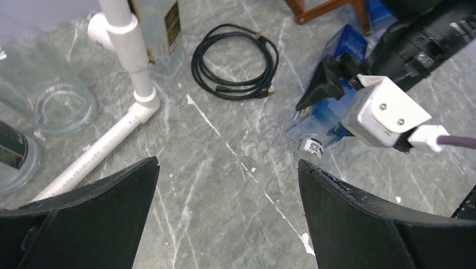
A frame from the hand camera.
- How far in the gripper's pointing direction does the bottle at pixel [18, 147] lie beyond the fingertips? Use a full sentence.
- The approach-axis offset between the TCP and the bottle at pixel [18, 147] is 10.3 cm.
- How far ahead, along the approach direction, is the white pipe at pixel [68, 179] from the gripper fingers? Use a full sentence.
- Projected onto the approach axis, the distance from the fingertips to the white pipe at pixel [68, 179] comes to 7.6 cm.
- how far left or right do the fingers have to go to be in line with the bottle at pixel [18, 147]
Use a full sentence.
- Compared with the fingertips, the bottle at pixel [18, 147] sits off to the side by 28.0 cm left.
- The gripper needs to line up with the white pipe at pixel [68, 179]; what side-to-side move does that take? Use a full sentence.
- Taken left-right from the claw, the white pipe at pixel [68, 179] is located 22.3 cm left.
